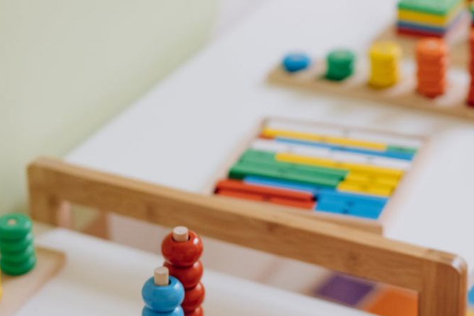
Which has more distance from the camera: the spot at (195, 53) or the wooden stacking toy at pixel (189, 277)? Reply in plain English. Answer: I'd go with the spot at (195, 53).
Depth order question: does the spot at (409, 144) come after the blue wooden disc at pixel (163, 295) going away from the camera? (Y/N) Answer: Y
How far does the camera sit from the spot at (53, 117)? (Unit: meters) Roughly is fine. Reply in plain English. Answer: Approximately 1.4 meters.
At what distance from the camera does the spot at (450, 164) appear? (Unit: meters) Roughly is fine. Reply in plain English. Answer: The camera is 1.4 meters from the spot at (450, 164).
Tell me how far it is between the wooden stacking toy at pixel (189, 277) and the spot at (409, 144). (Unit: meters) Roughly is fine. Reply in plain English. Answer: It comes to 0.4 meters.
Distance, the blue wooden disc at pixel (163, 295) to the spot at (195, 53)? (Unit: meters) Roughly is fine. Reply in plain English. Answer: approx 0.6 meters
